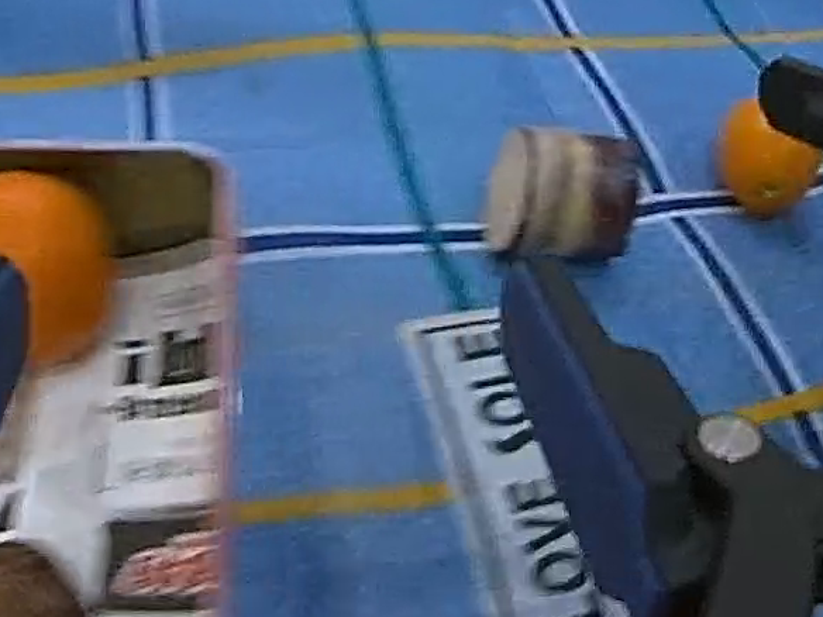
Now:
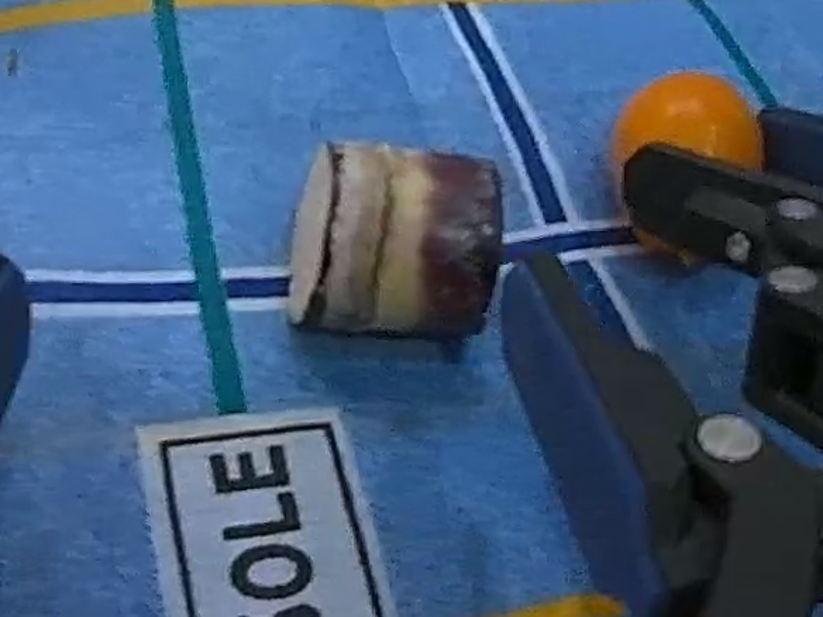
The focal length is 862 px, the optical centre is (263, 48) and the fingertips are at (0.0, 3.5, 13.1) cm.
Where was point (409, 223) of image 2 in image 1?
[582, 173]
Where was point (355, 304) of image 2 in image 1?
[548, 229]
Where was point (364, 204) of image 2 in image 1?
[552, 160]
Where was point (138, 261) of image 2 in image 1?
[375, 218]
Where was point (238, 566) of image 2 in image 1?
[484, 406]
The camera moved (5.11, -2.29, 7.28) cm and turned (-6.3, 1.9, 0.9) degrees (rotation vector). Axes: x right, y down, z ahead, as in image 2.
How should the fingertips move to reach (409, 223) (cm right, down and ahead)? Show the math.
In image 1: (582, 173)
Lens distortion: large, but it mostly cancels out here
Corrected for the turn = (582, 173) rotated by (6.3, -1.9, -0.9) degrees = (548, 72)
Shift in y = 72 − 223 = -151 px
Pixels from centre = 72 − 48 = 24 px
Depth = (focal length × move down − pixels from centre × move ahead) / shift = (862 × (-2.29) − 24 × 7.28) / (-151) = (-1973.98 − 174.72) / (-151) = -2148.7 / (-151) = 14.2 cm
Right of the camera = (x − centre x) × depth / focal length = (409 − 263) × 14.2 / 862 = 2.4 cm
Down from the camera = (y − centre y) × depth / focal length = (223 − 48) × 14.2 / 862 = 2.9 cm
Offset = (right, down, depth) − fingertips = (2.4, 2.9, 14.2) − (0.0, 3.5, 13.1) = (2.4, -0.6, 1.1) cm
Between the fingers? maybe
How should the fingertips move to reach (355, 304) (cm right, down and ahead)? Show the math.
In image 1: (548, 229)
Lens distortion: large, but it mostly cancels out here
Corrected for the turn = (548, 229) rotated by (6.3, -1.9, -0.9) degrees = (514, 126)
Shift in y = 126 − 304 = -178 px
Pixels from centre = 126 − 48 = 78 px
Depth = (focal length × move down − pixels from centre × move ahead) / shift = (862 × (-2.29) − 78 × 7.28) / (-178) = (-1973.98 − 567.84) / (-178) = -2541.82 / (-178) = 14.3 cm
Right of the camera ≈ 1.6 cm
Down from the camera ≈ 4.4 cm
Offset = (right, down, depth) − fingertips = (1.6, 4.4, 14.3) − (0.0, 3.5, 13.1) = (1.6, 0.9, 1.2) cm
Between the fingers? maybe
